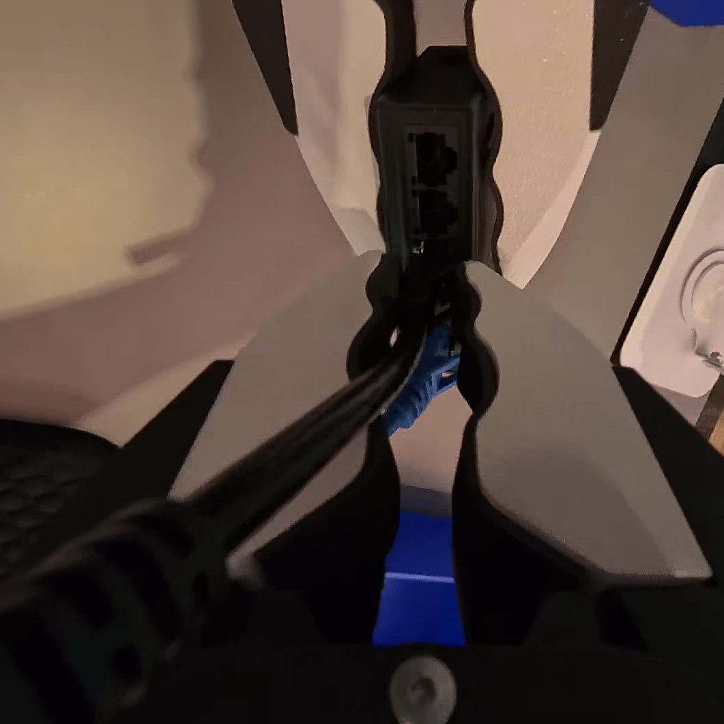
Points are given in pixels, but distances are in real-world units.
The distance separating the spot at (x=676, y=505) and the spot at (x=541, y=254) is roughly 10 cm.
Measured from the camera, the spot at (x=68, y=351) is 36 cm away.
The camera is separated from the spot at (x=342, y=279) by 12 cm.
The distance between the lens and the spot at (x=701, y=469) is 7 cm.
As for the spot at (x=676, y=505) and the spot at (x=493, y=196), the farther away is the spot at (x=493, y=196).
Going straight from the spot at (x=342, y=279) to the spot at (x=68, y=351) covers 30 cm.
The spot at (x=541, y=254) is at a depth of 15 cm.
